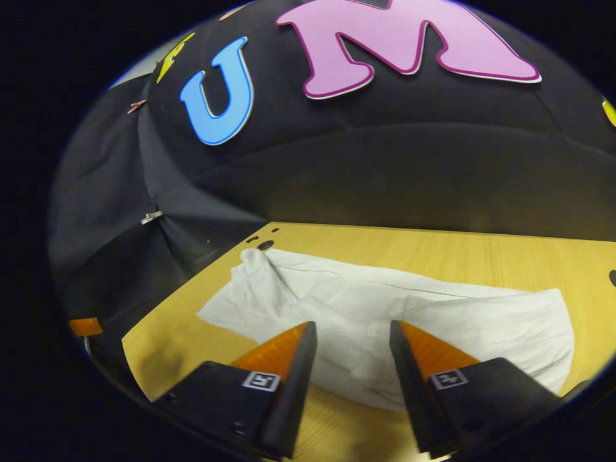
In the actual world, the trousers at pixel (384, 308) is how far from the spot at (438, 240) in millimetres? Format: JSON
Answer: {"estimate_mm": 217}
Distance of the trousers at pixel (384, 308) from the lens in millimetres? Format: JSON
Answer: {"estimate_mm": 251}
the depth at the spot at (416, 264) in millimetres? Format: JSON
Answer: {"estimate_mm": 330}
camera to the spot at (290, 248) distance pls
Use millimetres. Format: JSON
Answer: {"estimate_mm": 534}
